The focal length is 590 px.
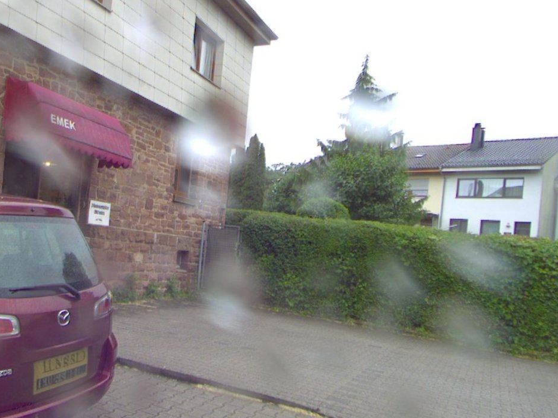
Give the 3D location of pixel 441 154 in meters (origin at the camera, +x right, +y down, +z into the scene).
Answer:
(11.76, -3.80, 47.17)

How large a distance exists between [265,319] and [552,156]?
114 ft

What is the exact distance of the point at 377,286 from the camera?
41.2 feet

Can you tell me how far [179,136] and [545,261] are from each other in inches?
296

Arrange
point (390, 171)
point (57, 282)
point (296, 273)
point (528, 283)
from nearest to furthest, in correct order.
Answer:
point (57, 282)
point (528, 283)
point (296, 273)
point (390, 171)

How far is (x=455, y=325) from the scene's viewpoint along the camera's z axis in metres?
12.0

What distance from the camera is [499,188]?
4188 centimetres

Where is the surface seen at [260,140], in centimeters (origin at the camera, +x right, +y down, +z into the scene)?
(-138, -440, 4063)

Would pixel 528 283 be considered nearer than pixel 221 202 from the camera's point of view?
Yes

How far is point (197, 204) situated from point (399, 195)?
8475 mm

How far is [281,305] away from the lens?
13.1 meters

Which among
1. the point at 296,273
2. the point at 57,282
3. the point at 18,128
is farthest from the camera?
the point at 296,273

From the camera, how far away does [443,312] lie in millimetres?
12117

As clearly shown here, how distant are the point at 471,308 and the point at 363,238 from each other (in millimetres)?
2381

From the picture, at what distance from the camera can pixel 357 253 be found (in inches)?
501

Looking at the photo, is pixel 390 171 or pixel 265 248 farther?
pixel 390 171

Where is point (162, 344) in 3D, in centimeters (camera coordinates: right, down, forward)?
(-141, 159, 701)

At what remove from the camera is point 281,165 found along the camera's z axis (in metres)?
59.0

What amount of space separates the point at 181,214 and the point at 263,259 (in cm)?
210

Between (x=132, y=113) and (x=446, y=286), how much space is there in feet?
22.6

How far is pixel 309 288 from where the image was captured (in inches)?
510

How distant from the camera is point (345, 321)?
1254cm

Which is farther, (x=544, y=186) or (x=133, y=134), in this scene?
(x=544, y=186)
